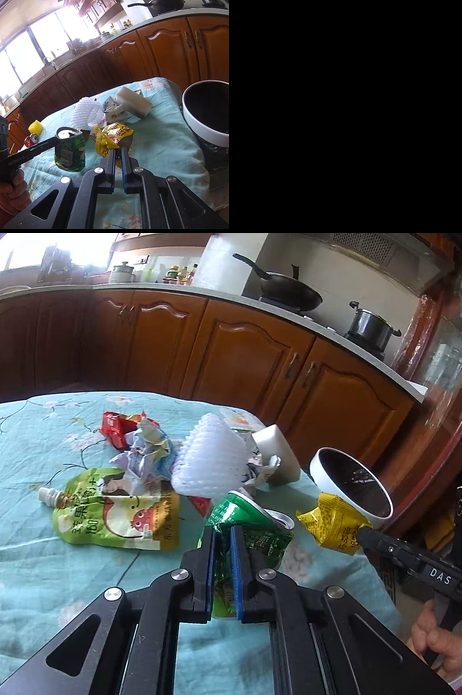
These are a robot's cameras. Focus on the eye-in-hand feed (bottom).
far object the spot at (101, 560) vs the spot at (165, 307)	the spot at (165, 307)
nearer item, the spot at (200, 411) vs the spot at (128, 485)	the spot at (128, 485)
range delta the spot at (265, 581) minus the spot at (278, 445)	-8.1 inches
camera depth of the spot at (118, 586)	6.1 inches
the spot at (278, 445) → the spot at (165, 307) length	35.2 inches
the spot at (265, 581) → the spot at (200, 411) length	15.5 inches
